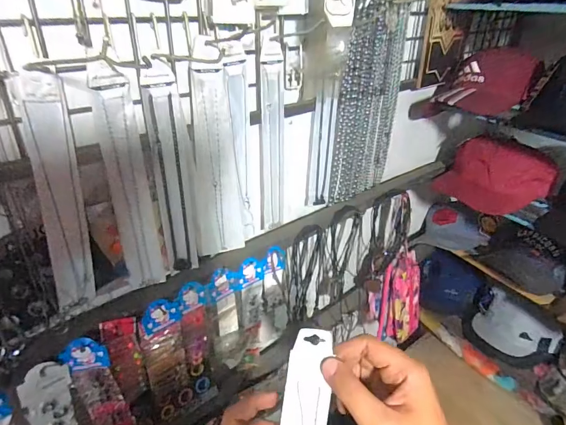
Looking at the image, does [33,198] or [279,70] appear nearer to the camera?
[33,198]

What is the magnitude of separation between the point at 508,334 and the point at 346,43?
2.470 feet

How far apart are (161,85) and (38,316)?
290 mm

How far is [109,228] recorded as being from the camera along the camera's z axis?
1.431ft

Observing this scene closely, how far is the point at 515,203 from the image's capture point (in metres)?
0.748

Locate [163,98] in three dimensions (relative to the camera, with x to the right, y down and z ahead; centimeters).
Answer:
(-13.1, -12.5, 41.1)

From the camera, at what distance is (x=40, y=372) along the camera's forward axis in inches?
15.51

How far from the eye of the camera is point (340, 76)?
56.8 centimetres

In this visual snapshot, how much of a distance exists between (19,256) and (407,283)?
2.286 ft

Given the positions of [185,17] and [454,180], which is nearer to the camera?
[185,17]

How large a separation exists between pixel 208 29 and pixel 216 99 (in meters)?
0.076

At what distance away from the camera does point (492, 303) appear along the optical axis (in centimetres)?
89.6

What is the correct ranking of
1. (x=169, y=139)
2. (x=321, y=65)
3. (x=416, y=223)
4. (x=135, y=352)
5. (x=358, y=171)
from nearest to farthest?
(x=169, y=139), (x=135, y=352), (x=321, y=65), (x=358, y=171), (x=416, y=223)

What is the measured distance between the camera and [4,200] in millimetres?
354

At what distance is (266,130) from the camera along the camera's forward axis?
52.5cm

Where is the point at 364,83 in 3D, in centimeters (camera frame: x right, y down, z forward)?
(13.3, -21.2, 61.1)

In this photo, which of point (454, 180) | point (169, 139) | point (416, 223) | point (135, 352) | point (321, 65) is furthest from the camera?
point (416, 223)

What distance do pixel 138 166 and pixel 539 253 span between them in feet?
2.638

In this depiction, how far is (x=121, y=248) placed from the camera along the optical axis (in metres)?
0.453

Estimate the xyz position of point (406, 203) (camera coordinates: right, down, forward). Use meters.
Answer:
(0.252, -0.019, 0.761)

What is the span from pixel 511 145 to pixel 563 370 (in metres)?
0.491

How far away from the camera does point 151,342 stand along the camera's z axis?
1.594 feet
